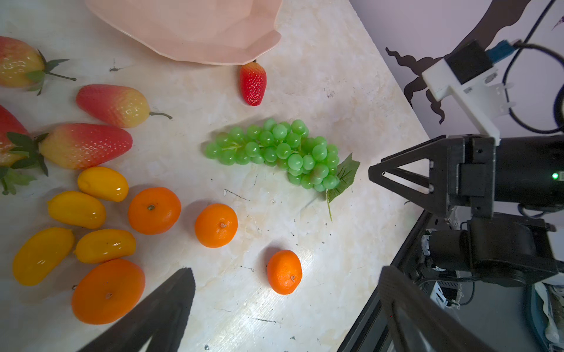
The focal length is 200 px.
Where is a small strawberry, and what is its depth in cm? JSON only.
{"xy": [116, 104], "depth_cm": 18.5}
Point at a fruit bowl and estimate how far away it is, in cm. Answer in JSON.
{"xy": [214, 32], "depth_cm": 29.8}
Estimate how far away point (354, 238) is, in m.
0.313
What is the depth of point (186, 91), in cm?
25.3
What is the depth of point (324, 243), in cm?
28.4
